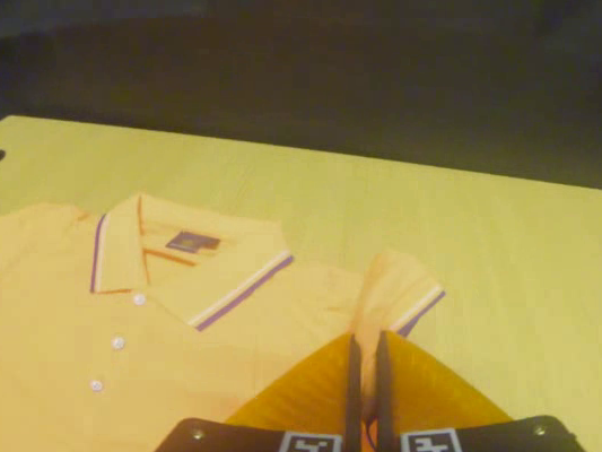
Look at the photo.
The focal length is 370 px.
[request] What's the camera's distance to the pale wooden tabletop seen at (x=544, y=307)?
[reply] 240 mm
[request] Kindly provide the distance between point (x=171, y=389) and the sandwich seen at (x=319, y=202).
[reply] I don't see any sandwich in this image.
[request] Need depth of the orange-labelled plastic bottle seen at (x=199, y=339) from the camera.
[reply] There isn't an orange-labelled plastic bottle in this view.
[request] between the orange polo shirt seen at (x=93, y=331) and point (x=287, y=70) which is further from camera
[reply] point (x=287, y=70)
